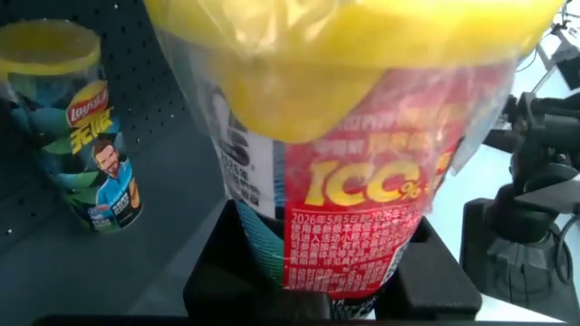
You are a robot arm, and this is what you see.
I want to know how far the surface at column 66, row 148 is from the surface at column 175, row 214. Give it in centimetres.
15.6cm

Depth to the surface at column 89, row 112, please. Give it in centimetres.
23.0cm

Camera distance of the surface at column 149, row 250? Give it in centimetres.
32.8cm

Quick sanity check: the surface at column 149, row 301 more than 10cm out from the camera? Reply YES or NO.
YES

